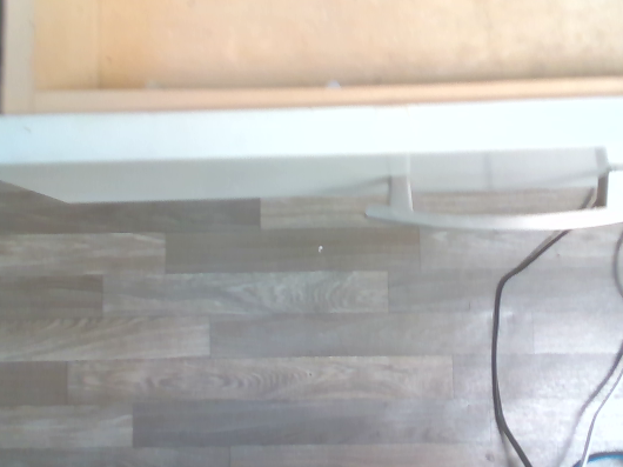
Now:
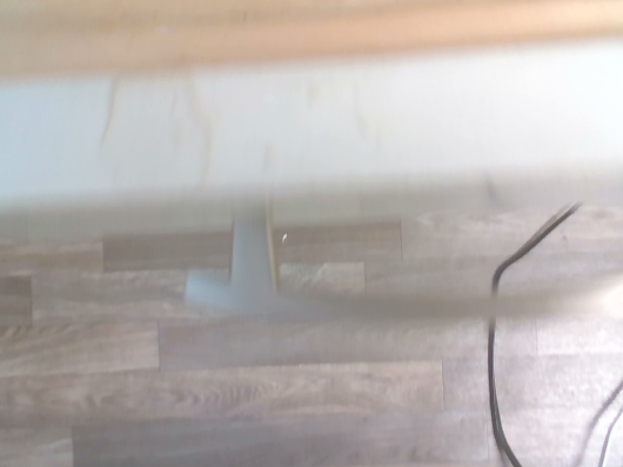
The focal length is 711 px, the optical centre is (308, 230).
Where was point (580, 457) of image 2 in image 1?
[569, 440]
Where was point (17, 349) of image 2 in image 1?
[88, 337]
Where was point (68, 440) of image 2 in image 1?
[129, 416]
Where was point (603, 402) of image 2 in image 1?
[589, 394]
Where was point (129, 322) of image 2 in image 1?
[186, 316]
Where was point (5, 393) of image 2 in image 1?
[76, 374]
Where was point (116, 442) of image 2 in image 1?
[171, 419]
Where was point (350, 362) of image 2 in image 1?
[374, 355]
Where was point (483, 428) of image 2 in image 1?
[487, 414]
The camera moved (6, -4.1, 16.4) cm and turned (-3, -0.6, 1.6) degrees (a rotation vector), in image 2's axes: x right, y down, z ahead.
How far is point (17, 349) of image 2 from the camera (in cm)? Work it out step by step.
Match in image 1: (88, 337)
Lens distortion: small
Without the rotation = (88, 337) rotated by (3, 0.6, -1.6) degrees = (100, 305)
Parallax in x = 100 - 17 = 83 px
Pixels from centre = 100 - 308 = -208 px
Depth = (focal length * move right - pixels from centre * move ahead) / parallax = (711 * 6 - (-208) * 16.4) / 83 = (4266 - (-3411.2)) / 83 = 7677.2 / 83 = 92.5 cm
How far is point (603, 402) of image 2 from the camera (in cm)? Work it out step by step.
Match in image 1: (589, 394)
Lens distortion: small
Without the rotation = (589, 394) rotated by (3, 0.6, -1.6) degrees = (599, 348)
Parallax in y = 348 - 402 = -54 px
Pixels from centre = 348 - 230 = 118 px
Depth = (focal length * move down - pixels from centre * move ahead) / parallax = (711 * (-4.1) - 118 * 16.4) / (-54) = (-2915.1 - 1935.2) / (-54) = -4850.3 / (-54) = 89.8 cm
